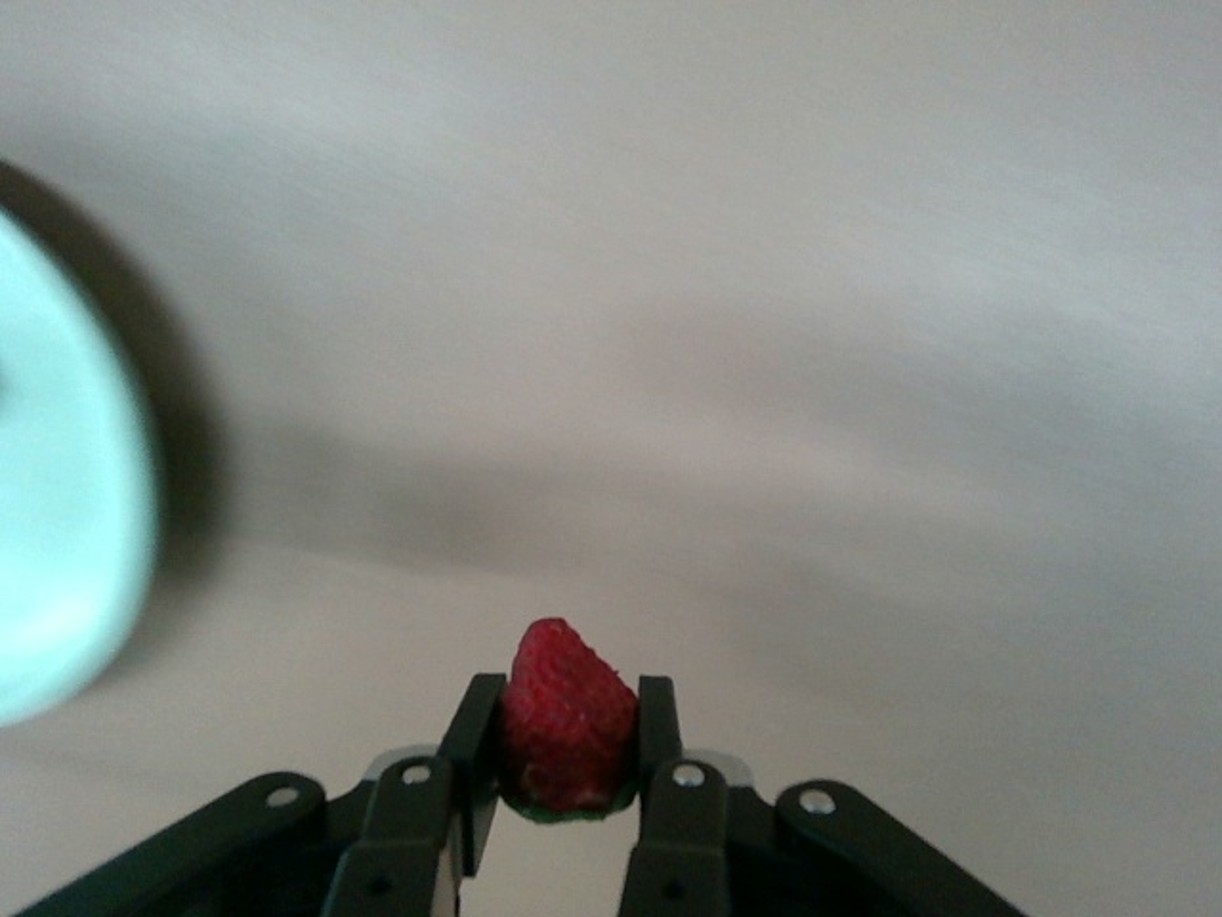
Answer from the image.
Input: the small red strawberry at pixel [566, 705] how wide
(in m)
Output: 0.026m
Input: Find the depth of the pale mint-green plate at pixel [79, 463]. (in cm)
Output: 24.1cm
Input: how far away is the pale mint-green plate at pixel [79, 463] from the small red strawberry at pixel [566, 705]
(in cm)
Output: 20.4cm
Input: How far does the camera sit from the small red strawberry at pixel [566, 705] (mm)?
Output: 135mm
